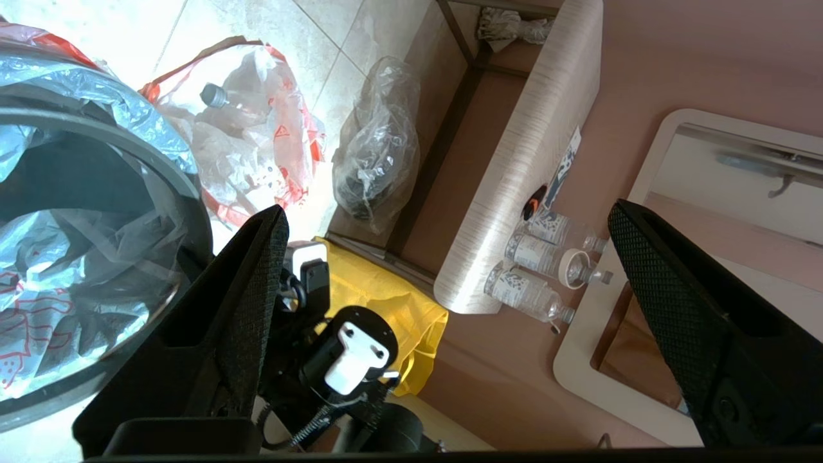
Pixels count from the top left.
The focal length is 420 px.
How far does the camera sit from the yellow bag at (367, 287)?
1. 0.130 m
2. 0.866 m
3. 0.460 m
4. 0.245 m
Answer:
2
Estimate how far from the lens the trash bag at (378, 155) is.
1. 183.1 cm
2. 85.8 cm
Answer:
2
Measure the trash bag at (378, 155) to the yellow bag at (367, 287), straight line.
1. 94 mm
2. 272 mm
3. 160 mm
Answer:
2
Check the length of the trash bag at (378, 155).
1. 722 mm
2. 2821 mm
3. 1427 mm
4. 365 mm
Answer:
4
